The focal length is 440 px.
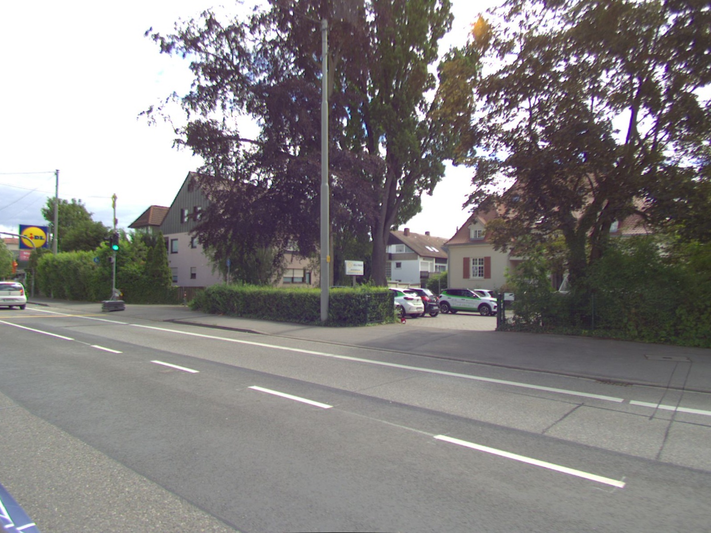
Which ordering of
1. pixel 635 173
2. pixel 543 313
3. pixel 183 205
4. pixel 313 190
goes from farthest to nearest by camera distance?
pixel 183 205
pixel 313 190
pixel 543 313
pixel 635 173

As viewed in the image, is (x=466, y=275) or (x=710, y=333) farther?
(x=466, y=275)

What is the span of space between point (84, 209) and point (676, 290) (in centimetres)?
5569

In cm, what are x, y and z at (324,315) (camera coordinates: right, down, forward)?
(-105, 158, 1473)

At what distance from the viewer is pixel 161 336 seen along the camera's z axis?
13366mm

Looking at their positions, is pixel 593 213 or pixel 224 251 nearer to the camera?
pixel 593 213

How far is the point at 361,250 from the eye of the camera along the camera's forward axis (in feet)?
115

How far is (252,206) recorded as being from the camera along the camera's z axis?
78.8ft

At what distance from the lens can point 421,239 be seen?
3138 inches

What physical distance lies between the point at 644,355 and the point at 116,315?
22.5m

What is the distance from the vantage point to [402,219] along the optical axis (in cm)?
3228

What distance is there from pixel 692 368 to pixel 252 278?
22664 millimetres

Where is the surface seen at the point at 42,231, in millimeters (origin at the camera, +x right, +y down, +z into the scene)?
(-33518, -3617, 46495)

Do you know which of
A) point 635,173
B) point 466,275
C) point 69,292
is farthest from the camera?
point 466,275

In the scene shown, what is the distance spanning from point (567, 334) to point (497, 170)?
199 inches

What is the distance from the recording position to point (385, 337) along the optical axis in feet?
42.4

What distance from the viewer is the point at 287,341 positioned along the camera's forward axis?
1276 centimetres

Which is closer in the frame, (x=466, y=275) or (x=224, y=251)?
(x=224, y=251)

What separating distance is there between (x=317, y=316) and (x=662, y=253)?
32.5 ft

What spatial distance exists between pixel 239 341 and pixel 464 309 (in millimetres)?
17801

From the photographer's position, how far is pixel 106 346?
10678 mm

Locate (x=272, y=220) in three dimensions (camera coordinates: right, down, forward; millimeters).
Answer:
(-4342, -2354, 22979)

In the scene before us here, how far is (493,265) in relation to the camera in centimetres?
3710
